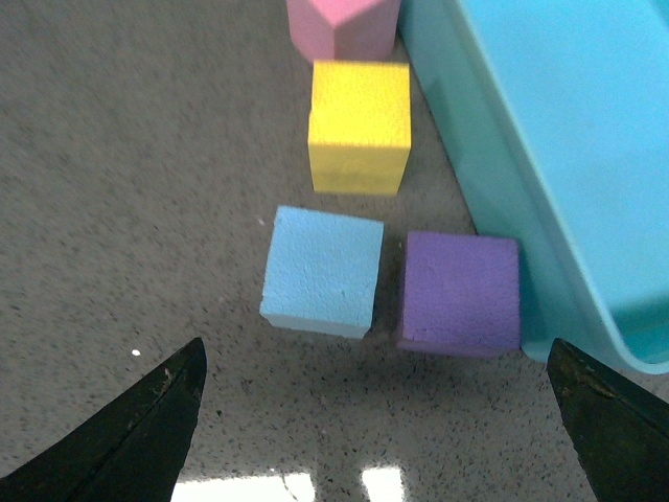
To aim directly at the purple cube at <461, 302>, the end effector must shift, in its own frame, down.
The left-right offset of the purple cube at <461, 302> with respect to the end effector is 5 cm right.
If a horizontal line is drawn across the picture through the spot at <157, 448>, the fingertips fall above it.
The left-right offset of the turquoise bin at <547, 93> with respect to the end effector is 15 cm right.
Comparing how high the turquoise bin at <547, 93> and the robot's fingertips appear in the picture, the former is higher.
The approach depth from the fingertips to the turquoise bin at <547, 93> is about 26 cm.
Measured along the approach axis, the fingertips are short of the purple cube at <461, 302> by 9 cm.
